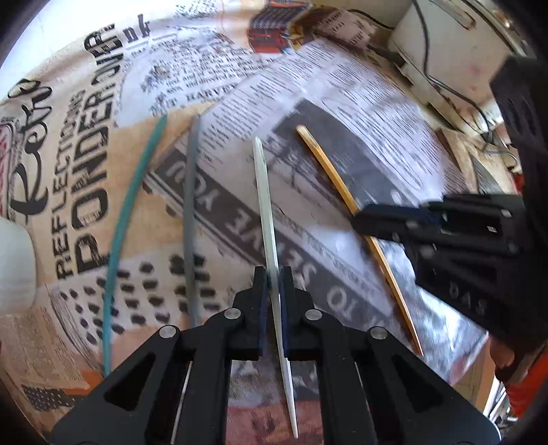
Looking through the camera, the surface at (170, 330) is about 6.6 centimeters away.
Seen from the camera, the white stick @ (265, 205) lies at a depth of 13.6 centimeters.
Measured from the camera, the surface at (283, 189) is 14.3 centimeters away.
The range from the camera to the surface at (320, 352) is 6.3 centimeters.
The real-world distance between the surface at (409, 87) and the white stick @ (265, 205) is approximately 31.2 centimeters.
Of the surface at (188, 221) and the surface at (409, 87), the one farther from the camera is the surface at (409, 87).
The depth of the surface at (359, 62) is 21.8 centimeters.
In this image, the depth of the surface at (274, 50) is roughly 18.7 centimeters.
